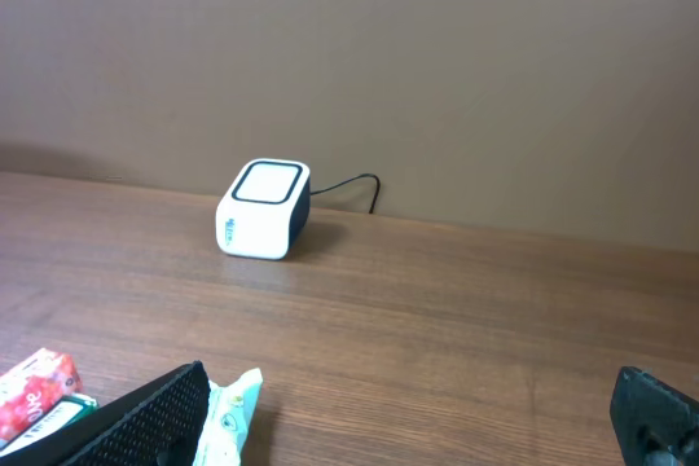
Would a small move of the gripper to the camera's left take it farther from the green packet at 75,405? Answer in JSON.
Answer: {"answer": "no"}
Would it be wrong to say the red packet at 42,379 is in the right half of the picture? Answer in JSON.
Answer: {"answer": "yes"}
